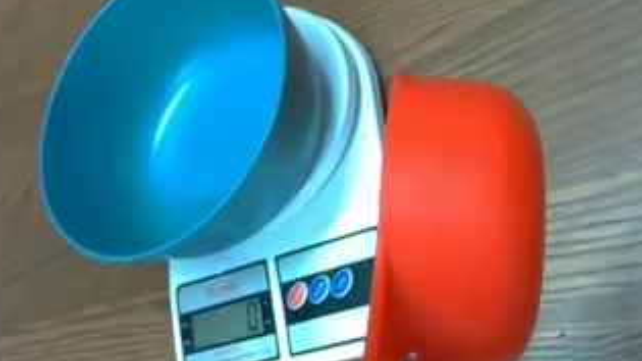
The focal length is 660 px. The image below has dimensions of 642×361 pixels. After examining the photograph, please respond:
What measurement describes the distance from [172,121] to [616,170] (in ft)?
0.865

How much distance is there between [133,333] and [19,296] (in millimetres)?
130

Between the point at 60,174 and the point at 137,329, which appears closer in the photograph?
the point at 60,174

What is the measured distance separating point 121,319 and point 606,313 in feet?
1.028

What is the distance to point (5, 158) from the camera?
593 mm

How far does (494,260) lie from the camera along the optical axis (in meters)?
0.100

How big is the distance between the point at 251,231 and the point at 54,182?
4.62 inches

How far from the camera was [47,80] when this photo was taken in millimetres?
595

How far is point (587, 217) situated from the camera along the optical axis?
30.9cm

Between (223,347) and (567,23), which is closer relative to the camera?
(567,23)

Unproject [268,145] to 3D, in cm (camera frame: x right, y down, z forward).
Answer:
(-2.3, -1.5, 29.9)

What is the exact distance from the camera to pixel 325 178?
36.2cm

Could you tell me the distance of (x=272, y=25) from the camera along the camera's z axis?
1.230ft

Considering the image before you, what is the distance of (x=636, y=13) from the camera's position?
0.325m

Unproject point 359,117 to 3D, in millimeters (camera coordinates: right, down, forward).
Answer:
(23, -35, 371)

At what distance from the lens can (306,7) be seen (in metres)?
0.454

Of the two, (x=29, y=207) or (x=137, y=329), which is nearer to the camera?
(x=137, y=329)

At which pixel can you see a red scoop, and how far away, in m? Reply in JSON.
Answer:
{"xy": [455, 225], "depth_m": 0.100}
